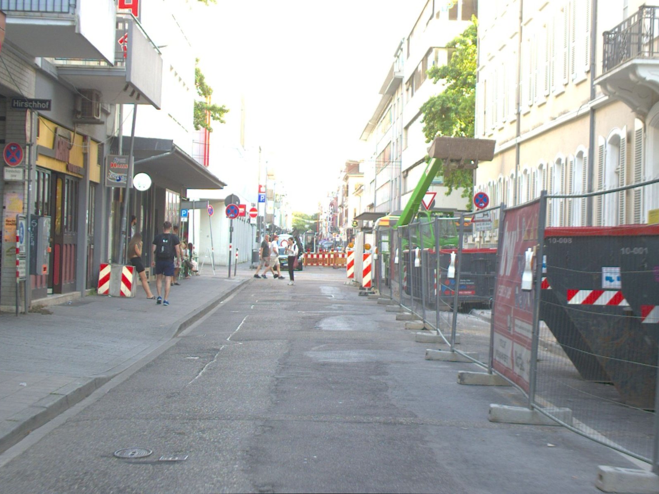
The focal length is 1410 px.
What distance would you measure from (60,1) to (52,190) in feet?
21.8

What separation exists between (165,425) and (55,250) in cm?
1347

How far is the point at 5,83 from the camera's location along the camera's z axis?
71.8ft

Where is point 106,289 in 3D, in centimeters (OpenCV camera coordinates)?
(-534, 101, 3376)

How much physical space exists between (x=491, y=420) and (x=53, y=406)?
391 centimetres

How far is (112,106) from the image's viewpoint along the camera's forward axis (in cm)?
2965

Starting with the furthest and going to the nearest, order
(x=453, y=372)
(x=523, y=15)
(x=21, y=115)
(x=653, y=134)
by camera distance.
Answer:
(x=523, y=15), (x=653, y=134), (x=21, y=115), (x=453, y=372)

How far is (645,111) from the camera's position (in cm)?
2825

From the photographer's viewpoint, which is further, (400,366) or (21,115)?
(21,115)

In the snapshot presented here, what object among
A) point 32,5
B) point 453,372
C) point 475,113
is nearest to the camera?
point 453,372

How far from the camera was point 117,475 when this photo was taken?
9406mm

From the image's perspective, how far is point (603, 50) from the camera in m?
33.9

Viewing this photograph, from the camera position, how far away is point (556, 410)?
1382 cm

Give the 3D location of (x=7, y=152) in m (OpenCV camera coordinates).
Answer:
(-5.71, -1.66, 24.93)

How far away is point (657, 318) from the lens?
36.9 feet

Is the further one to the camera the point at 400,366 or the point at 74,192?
the point at 74,192

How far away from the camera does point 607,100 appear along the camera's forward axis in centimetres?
3312

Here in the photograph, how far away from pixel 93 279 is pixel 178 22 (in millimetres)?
15902

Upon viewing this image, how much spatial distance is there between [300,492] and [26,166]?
55.0 feet

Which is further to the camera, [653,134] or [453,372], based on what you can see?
[653,134]

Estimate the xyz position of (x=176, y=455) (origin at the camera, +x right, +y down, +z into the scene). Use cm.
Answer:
(-111, 150, 1025)

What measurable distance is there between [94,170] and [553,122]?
15544 millimetres

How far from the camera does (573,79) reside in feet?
126
